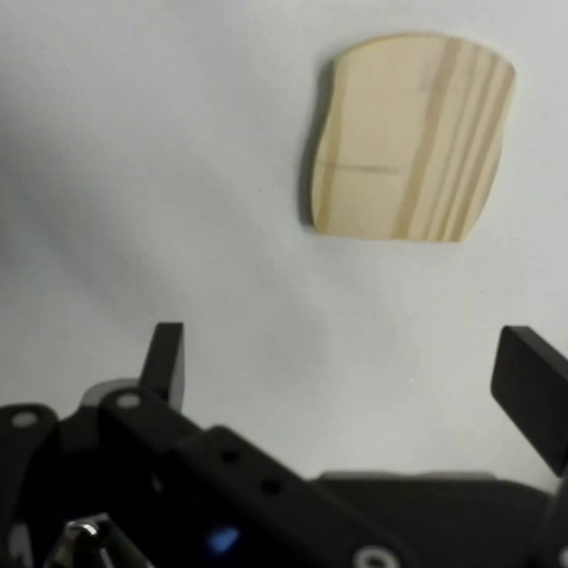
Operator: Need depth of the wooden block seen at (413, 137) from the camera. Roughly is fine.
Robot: 20 centimeters
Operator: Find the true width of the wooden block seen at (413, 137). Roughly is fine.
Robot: 7 centimeters
